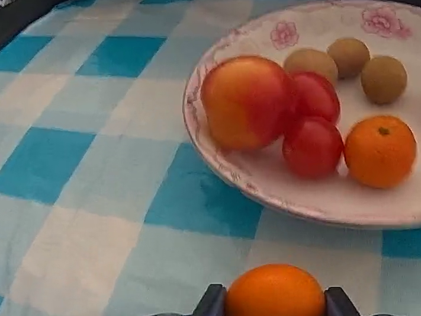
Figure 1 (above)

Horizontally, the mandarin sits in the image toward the right.
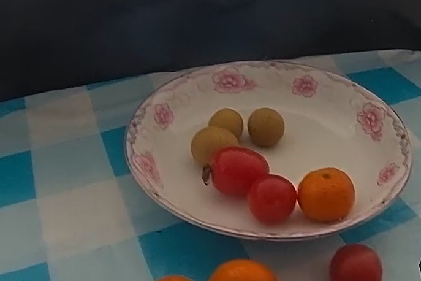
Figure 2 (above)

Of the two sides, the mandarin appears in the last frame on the right.
